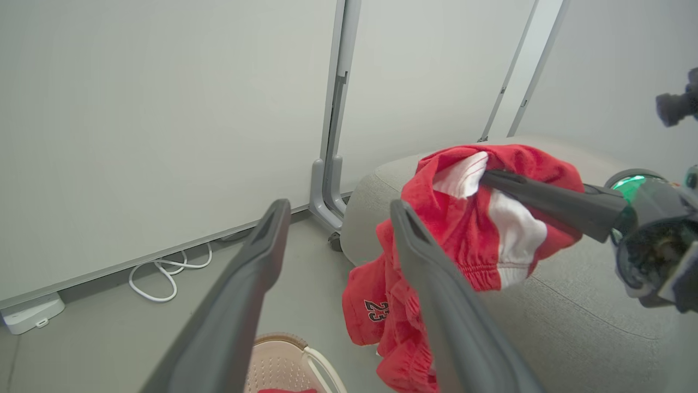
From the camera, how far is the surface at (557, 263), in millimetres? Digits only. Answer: 366
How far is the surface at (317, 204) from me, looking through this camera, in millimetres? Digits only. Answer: 898
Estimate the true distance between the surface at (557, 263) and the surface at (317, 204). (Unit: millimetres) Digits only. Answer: 668
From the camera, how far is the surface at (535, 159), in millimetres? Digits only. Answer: 171
